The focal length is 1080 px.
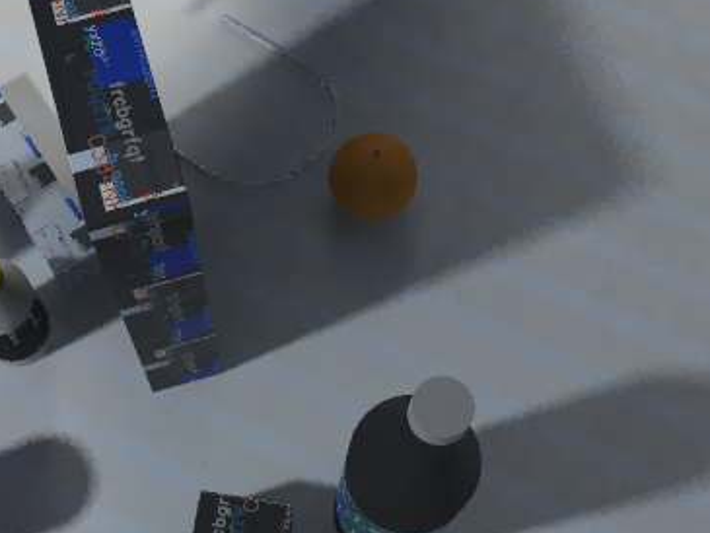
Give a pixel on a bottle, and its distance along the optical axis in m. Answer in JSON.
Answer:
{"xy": [407, 471], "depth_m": 0.576}

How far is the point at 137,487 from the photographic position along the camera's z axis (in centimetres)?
78.9

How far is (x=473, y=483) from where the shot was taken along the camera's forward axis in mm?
613

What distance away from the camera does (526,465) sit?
816 millimetres

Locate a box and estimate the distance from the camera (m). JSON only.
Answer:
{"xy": [26, 179], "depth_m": 0.840}

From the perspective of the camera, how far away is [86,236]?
825 millimetres

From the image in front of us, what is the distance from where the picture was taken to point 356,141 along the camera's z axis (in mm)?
844

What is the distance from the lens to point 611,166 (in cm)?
91.6

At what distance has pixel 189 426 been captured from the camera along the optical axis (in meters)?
0.809
